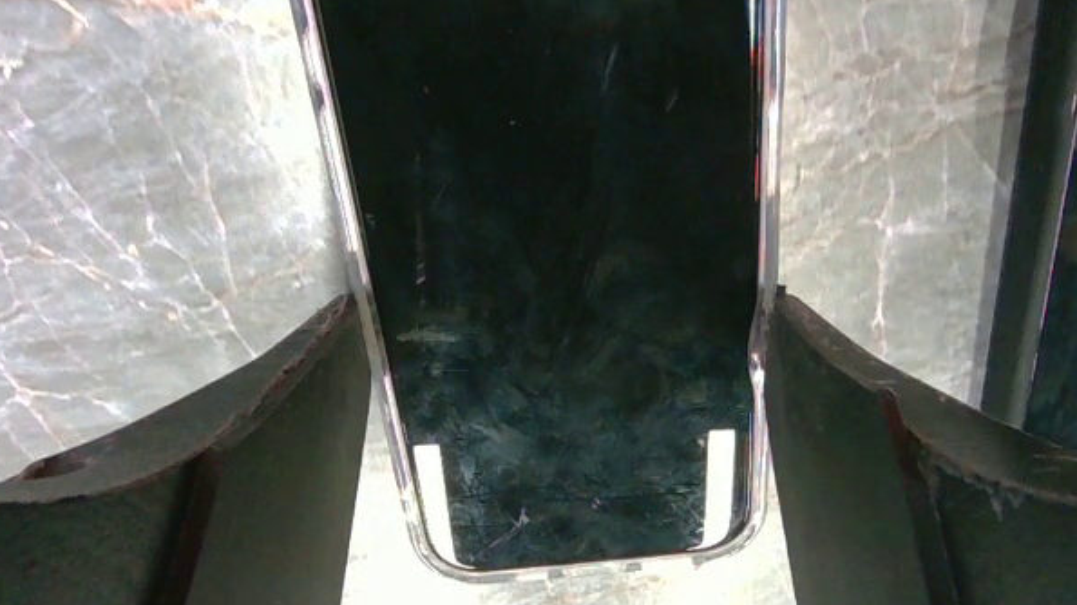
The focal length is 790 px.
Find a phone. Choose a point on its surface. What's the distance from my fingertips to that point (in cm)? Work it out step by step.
Where the fingertips would meet: pixel (573, 316), depth ≈ 14.9 cm
Phone: pixel (545, 182), depth ≈ 13.5 cm
Forward = object depth - fingertip depth = 13.5 - 14.9 = -1.4 cm
Right of the fingertips ≈ -0.5 cm
Down from the fingertips ≈ -2.5 cm
Distance = sqrt(forward^2 + right^2 + down^2) = sqrt((-1.4)^2 + (-0.5)^2 + (-2.5)^2) = 2.9 cm
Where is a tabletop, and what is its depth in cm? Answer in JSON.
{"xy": [38, 144], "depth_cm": 13.5}
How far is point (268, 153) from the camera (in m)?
0.138
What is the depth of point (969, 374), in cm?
16.8
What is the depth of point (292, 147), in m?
0.138
